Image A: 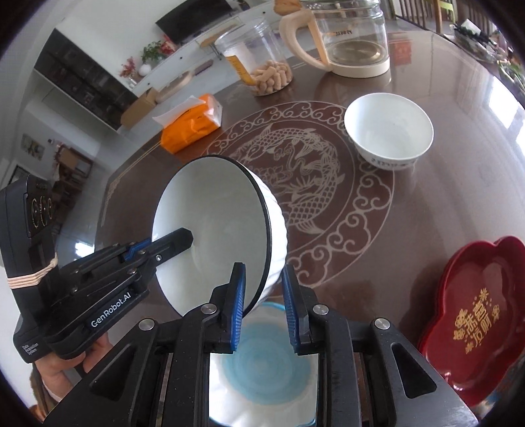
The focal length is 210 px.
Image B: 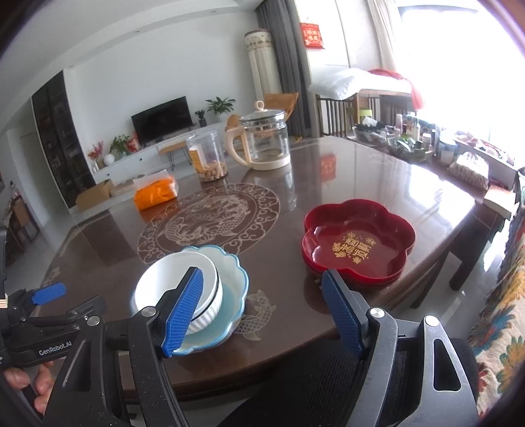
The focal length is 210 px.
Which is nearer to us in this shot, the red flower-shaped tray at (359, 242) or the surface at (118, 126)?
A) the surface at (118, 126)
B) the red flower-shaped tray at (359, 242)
B) the red flower-shaped tray at (359, 242)
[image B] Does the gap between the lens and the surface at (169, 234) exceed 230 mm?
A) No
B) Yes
B) Yes
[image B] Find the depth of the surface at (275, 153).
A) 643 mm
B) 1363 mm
A) 643 mm
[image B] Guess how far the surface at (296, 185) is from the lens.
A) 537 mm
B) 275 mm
A) 537 mm
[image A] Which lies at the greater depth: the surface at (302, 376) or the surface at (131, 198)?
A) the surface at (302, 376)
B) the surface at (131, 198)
B) the surface at (131, 198)
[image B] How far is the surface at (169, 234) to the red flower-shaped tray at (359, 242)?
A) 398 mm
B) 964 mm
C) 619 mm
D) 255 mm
A) 398 mm
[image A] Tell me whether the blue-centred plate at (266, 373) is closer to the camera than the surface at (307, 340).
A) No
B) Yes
A) No
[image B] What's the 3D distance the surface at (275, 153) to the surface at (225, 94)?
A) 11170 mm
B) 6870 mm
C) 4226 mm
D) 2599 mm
D) 2599 mm
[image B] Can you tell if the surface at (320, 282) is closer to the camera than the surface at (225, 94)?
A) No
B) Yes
B) Yes
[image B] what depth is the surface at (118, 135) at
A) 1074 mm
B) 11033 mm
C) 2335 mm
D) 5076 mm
C) 2335 mm
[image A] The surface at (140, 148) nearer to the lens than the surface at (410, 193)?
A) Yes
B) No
B) No
